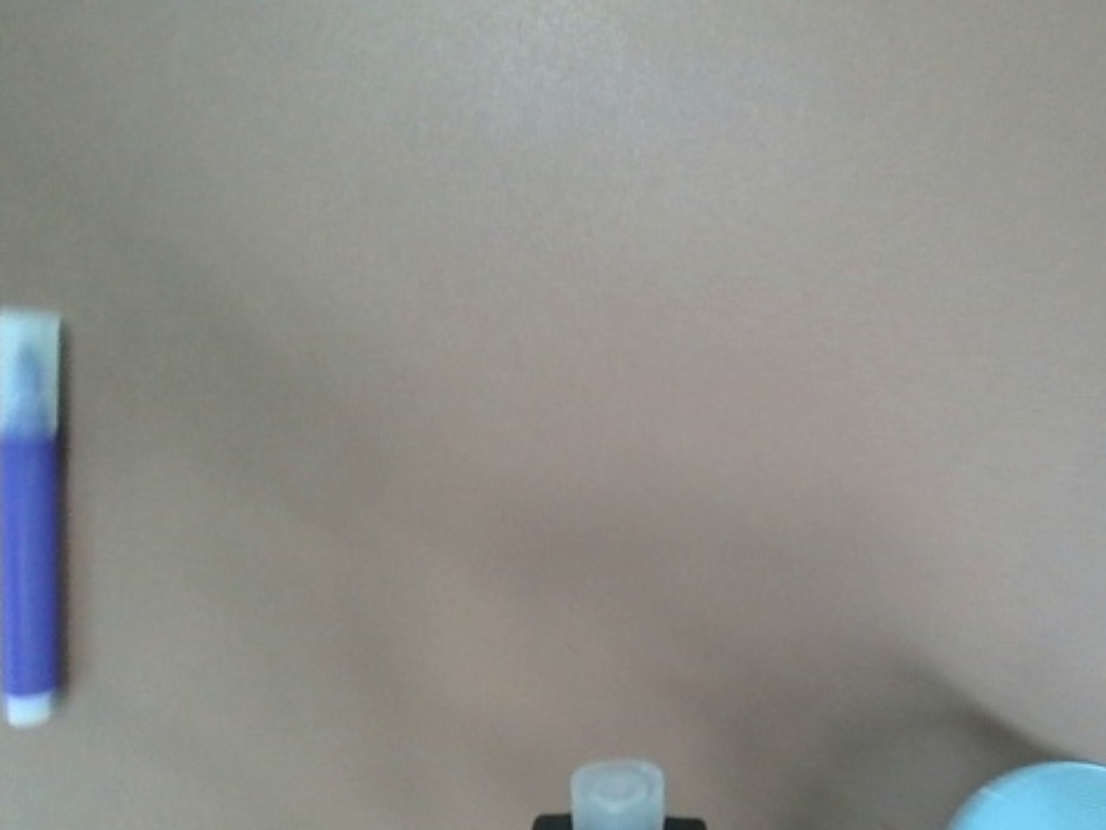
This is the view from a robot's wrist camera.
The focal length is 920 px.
- the blue marker at pixel (27, 333) span: 0.136 meters
